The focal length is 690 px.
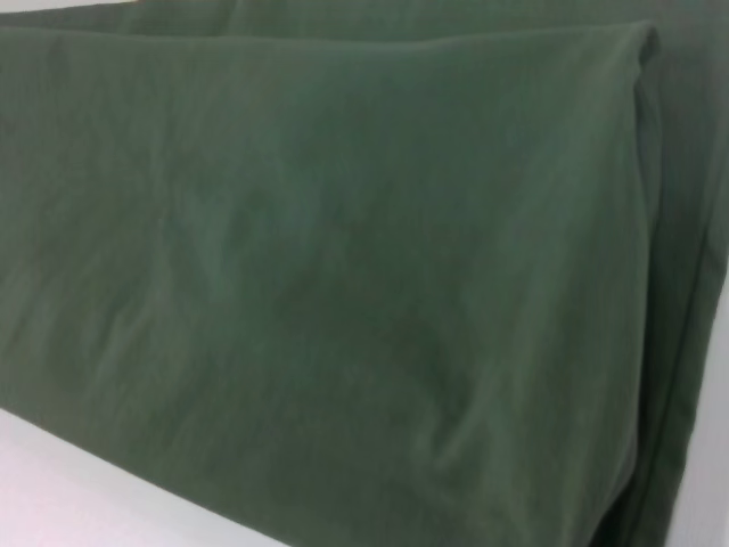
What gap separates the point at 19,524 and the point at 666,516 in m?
0.24

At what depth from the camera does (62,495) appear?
27.3cm

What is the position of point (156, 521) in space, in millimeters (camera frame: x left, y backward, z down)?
(78, -253, 89)

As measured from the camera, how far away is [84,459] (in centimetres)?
27.8

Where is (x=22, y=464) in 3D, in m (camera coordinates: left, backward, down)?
(0.144, -0.288, 0.078)

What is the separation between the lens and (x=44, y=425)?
29.2 cm

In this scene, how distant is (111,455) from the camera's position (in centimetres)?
27.3

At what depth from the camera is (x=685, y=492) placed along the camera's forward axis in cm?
20.0

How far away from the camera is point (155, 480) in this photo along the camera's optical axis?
261mm

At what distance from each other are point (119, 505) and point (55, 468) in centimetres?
3.9

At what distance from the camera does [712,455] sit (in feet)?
0.67

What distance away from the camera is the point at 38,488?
0.28 meters

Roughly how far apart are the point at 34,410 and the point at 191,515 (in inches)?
3.82

